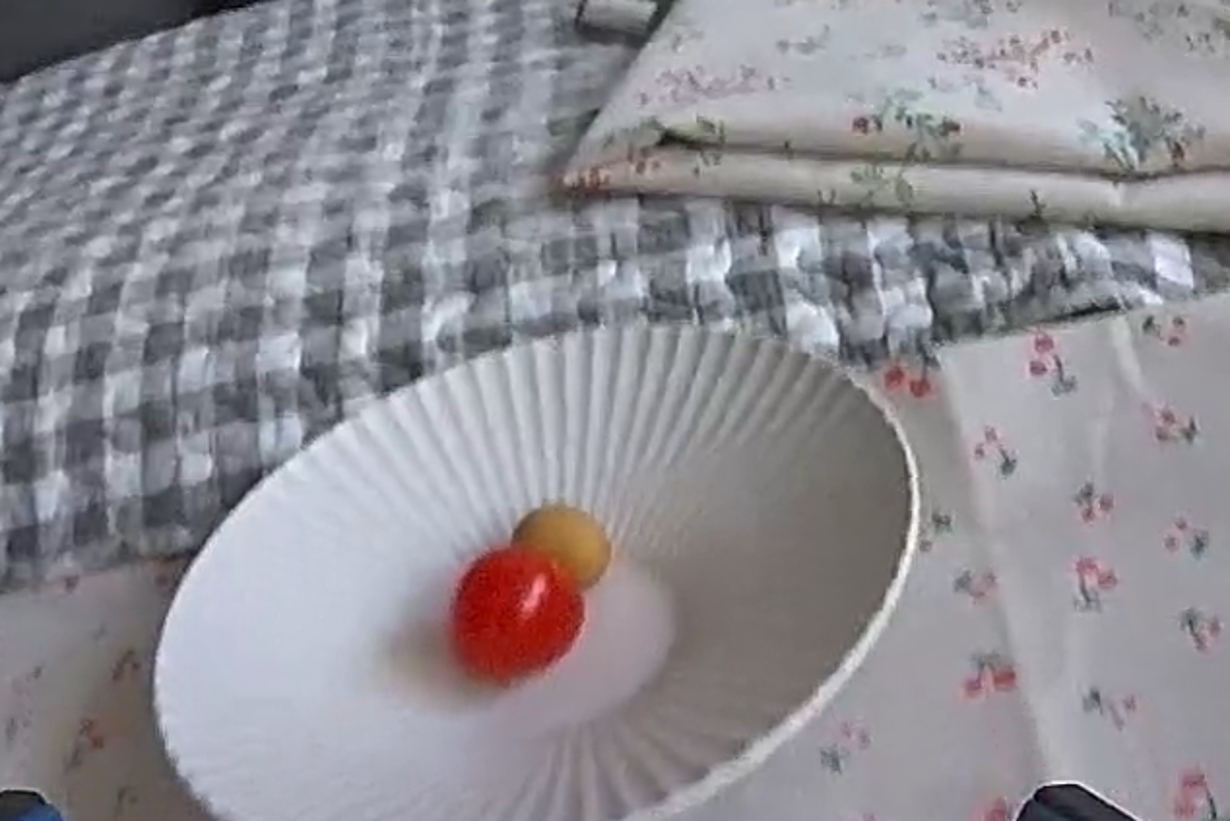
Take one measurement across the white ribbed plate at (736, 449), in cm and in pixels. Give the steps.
Actual size ≈ 21.2 cm
Edges: (167, 758), (910, 448)
Size in pixels = √((910 - 167)² + (758 - 448)²) = 805 px
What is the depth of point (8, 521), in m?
0.519
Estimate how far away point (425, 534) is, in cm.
45.0
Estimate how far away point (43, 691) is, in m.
0.474
